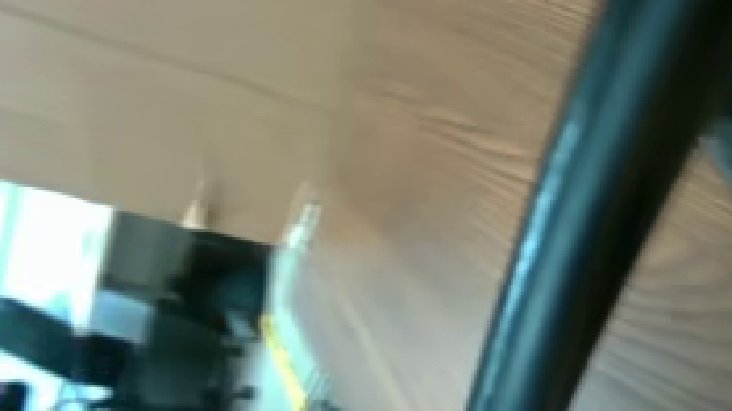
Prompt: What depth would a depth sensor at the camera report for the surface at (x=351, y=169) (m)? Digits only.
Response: 0.826

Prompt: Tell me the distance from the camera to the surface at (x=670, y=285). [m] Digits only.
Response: 0.389

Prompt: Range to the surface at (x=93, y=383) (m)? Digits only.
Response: 3.522

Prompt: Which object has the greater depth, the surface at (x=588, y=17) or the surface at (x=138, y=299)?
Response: surface at (x=138, y=299)

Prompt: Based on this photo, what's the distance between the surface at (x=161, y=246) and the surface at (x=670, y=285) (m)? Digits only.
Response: 3.436

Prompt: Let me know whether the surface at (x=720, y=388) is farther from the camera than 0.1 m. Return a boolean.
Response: True

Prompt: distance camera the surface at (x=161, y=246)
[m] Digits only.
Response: 3.678

